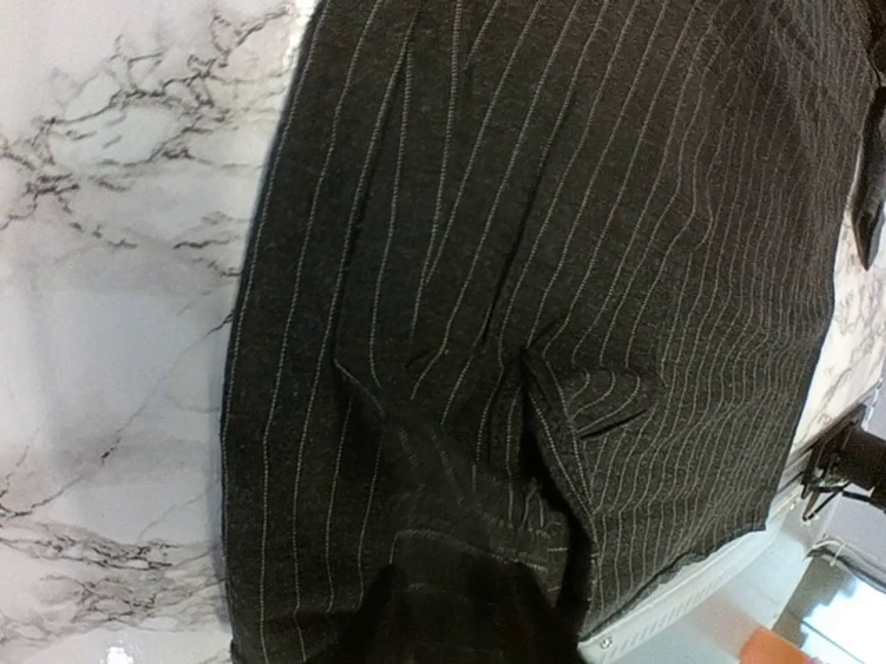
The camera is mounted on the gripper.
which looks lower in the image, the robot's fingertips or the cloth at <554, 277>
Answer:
the robot's fingertips
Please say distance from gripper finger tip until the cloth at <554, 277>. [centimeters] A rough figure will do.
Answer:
9
